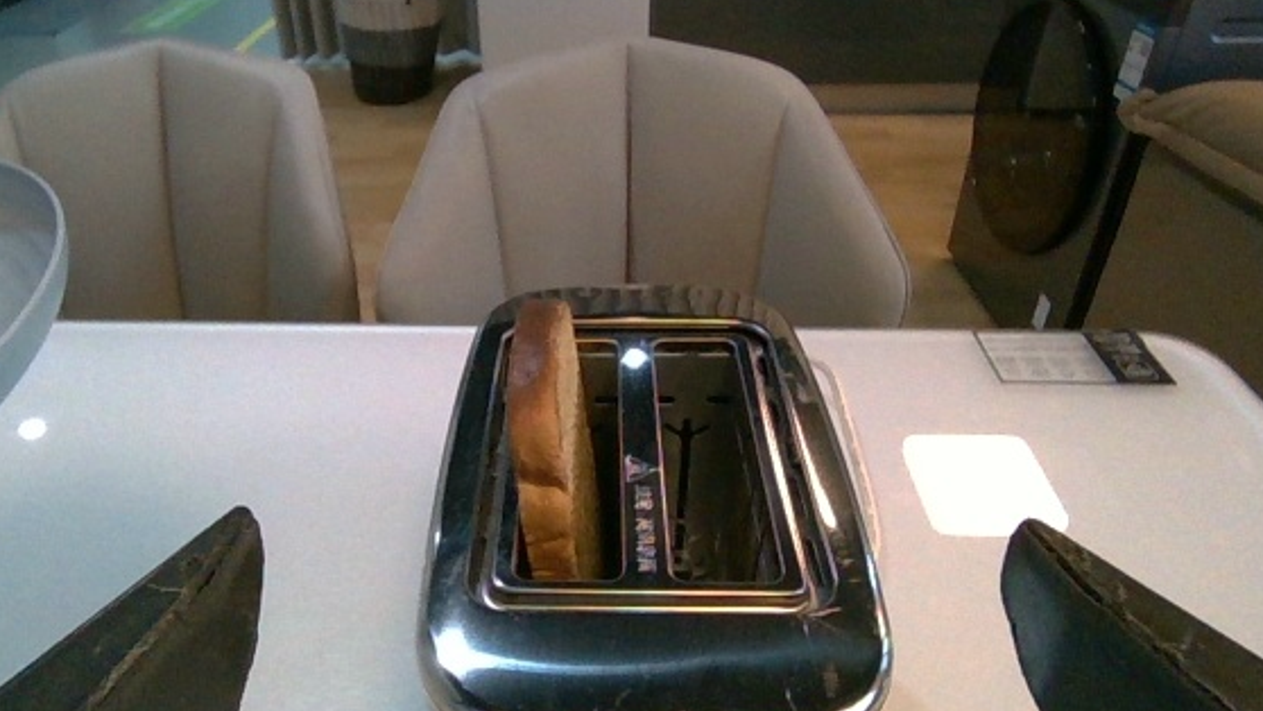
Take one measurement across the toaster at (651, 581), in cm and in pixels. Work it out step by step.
Actual size ≈ 14.8 cm
Edge pixels: (424, 581), (877, 581)
Apparent size = 877 - 424 = 453 px
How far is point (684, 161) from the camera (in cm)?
88.8
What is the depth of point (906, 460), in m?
0.633
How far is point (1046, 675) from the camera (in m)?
0.092
